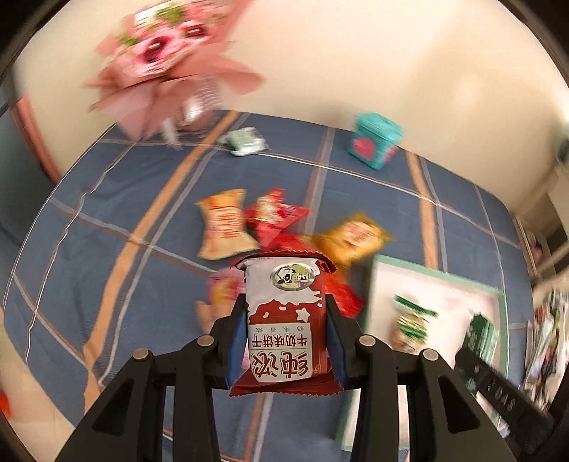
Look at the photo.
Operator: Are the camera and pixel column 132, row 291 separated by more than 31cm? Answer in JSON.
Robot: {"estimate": false}
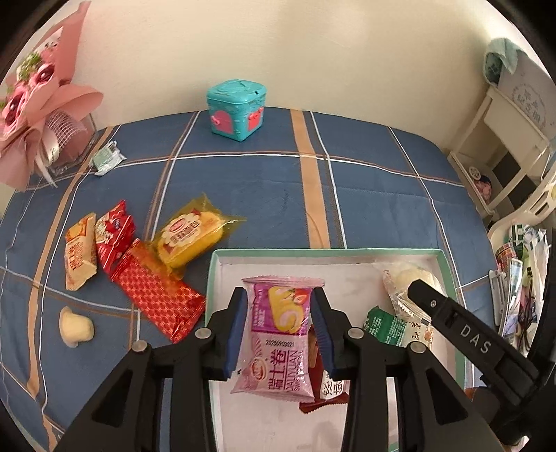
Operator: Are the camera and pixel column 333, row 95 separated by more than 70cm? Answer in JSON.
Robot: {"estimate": false}
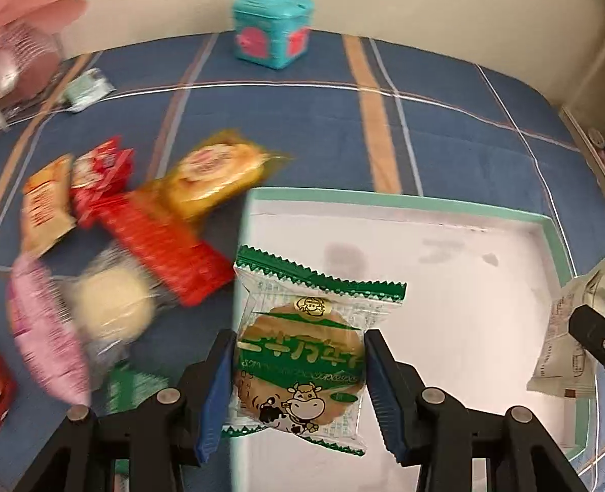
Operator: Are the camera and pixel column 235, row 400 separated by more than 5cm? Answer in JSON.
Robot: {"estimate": true}
